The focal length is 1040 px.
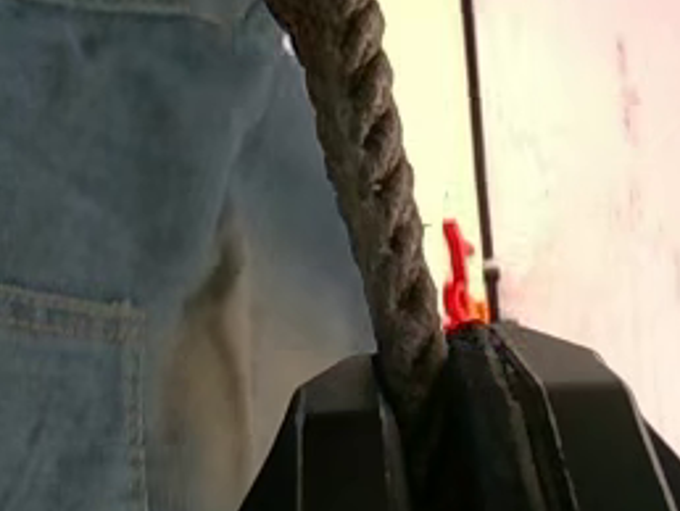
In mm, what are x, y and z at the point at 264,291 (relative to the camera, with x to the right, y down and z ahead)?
(-28, 13, 378)

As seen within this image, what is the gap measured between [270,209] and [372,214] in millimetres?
303

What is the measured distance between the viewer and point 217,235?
0.35 meters

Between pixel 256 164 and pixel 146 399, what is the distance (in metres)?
0.11

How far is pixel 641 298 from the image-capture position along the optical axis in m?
0.68

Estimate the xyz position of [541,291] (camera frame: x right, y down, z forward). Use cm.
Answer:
(13.5, 2.4, 69.9)

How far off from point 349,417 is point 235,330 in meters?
0.28

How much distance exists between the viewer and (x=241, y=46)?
13.73 inches

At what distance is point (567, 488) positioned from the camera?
0.07 meters

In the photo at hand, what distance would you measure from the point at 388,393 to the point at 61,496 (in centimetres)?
21.1

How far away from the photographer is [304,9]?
3.55 inches

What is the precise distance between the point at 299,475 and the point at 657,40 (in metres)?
0.65

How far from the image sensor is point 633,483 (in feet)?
0.21

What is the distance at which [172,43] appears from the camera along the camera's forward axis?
32.0 centimetres

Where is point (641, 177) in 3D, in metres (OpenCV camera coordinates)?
(0.194, -0.050, 0.674)

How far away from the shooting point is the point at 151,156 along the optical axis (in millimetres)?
311

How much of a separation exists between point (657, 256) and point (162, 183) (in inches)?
17.35

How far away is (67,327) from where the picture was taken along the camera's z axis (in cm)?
27.9
